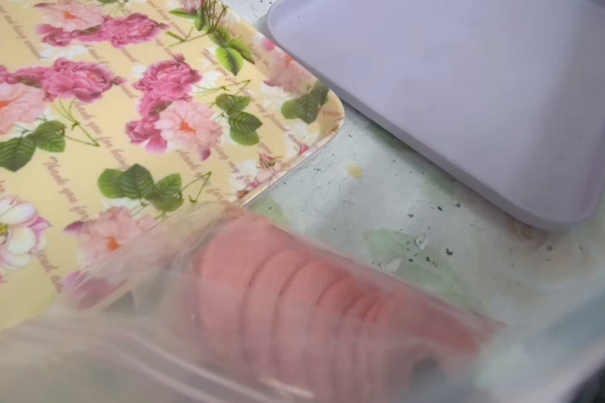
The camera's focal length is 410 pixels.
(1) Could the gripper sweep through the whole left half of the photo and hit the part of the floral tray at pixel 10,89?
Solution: yes
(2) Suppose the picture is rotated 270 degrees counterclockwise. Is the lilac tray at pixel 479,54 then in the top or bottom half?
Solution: bottom
